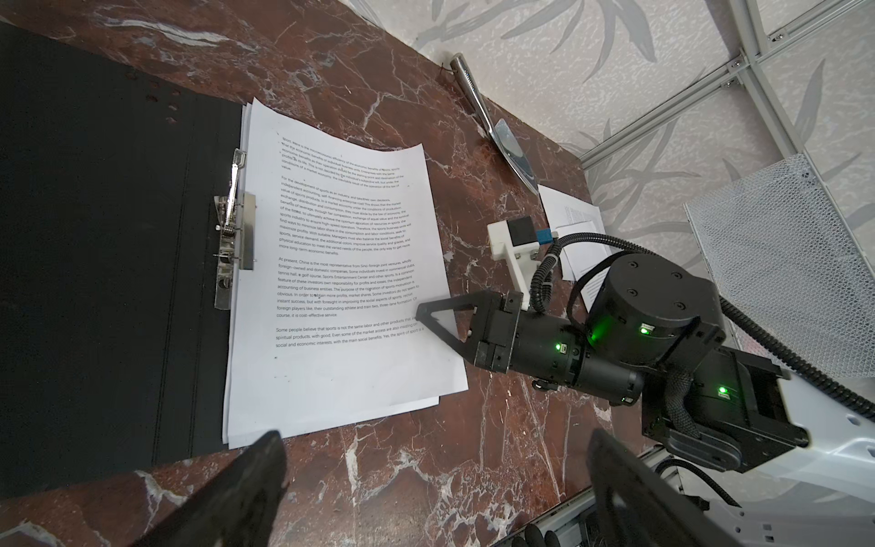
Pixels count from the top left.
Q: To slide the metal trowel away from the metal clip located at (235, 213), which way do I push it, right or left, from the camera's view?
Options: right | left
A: right
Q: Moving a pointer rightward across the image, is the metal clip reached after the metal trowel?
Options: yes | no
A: no
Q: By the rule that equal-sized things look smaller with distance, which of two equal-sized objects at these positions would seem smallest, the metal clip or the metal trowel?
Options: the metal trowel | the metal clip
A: the metal trowel
